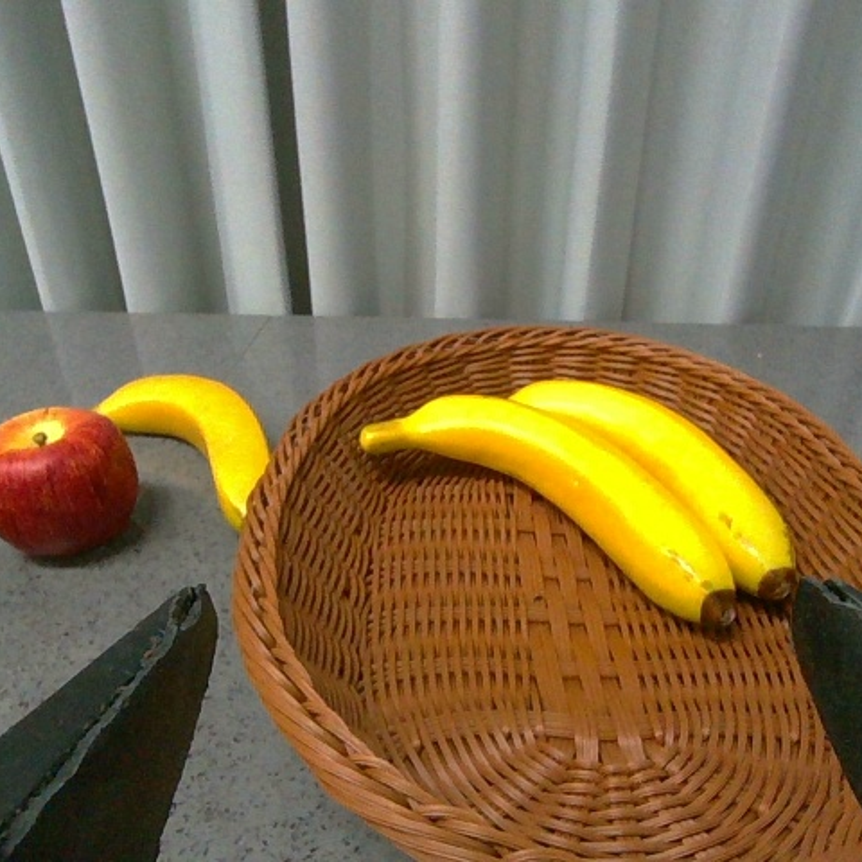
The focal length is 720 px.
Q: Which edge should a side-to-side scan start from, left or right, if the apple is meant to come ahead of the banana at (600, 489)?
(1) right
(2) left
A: 2
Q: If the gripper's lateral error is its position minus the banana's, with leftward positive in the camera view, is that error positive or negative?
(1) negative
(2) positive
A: 2
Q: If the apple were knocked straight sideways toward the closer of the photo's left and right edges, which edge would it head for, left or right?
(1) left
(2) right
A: 1
